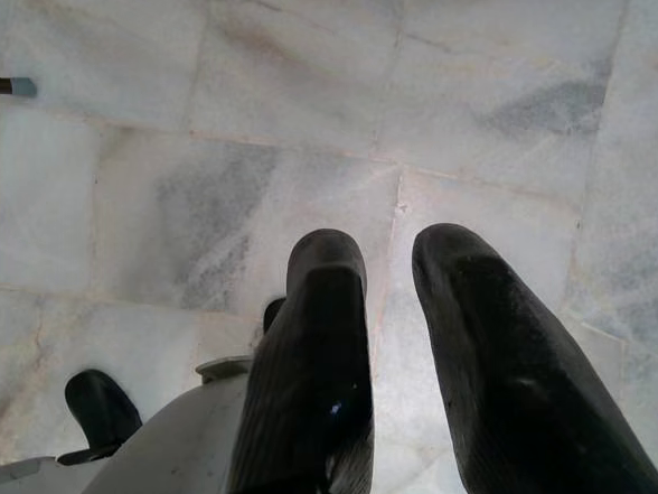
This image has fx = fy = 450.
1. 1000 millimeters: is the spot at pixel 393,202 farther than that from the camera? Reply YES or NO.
NO
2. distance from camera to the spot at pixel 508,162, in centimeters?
65.0
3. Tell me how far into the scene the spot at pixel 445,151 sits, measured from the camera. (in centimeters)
64.6
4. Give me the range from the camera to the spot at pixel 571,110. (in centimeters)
65.6
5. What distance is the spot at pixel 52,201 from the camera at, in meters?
0.630
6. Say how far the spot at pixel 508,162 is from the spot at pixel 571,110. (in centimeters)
12.6
